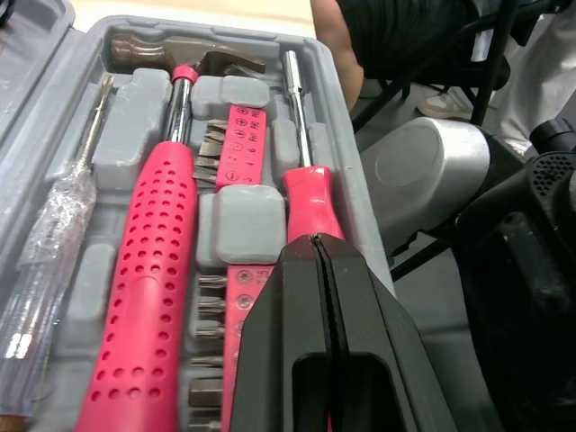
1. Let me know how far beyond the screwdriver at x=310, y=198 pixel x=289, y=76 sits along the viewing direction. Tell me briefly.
Something like 5.2 centimetres.
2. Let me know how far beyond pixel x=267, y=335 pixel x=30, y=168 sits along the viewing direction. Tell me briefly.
Something like 4.7 centimetres.
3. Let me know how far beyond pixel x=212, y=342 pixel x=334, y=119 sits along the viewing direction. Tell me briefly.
Something like 5.5 centimetres.
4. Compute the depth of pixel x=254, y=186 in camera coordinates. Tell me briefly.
I'd estimate 11.8 centimetres.
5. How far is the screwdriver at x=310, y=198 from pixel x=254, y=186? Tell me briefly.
Roughly 1.9 centimetres.
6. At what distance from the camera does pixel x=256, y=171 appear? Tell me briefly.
The camera is 12.3 centimetres from pixel x=256, y=171.
